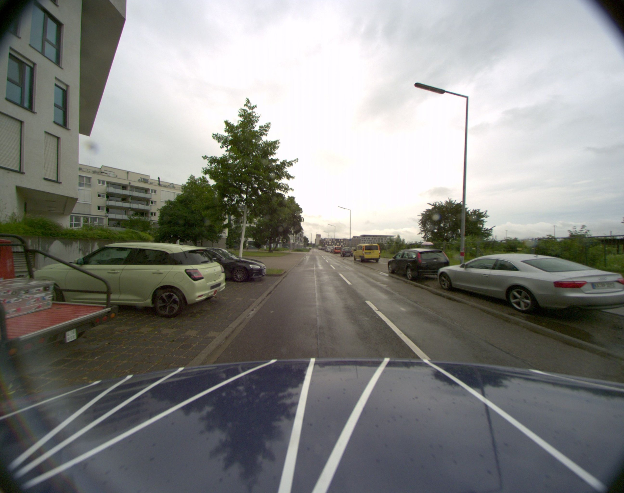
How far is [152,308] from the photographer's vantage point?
14.3 feet

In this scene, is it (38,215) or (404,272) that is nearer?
(404,272)

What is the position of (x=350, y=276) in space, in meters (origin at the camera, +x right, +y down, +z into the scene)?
(2.07, 1.52, 12.17)

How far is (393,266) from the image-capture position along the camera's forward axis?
41.7 ft

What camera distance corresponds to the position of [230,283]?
9.11 meters

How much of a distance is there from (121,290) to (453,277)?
926 cm

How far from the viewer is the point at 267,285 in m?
9.40

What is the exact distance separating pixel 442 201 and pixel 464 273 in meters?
47.0

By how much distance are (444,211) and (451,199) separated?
352cm

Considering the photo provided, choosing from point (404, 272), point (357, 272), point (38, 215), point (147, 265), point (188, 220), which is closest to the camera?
point (147, 265)

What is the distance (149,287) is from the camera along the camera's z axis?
14.2ft

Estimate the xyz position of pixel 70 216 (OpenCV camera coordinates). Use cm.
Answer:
(-2153, -288, 1946)

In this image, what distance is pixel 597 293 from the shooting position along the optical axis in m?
4.47

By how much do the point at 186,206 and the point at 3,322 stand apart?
44.0 m

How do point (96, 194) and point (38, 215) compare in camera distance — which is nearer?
point (38, 215)

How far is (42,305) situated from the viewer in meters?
3.05

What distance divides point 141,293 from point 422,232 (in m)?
51.9

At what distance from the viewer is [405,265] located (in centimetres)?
1131

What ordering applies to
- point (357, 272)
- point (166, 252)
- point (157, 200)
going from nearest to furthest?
point (166, 252) → point (357, 272) → point (157, 200)

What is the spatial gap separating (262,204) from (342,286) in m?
6.97

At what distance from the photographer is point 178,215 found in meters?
36.9

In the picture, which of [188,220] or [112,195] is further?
[112,195]

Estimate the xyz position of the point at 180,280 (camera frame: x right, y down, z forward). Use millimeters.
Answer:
(-2688, 643, 4452)
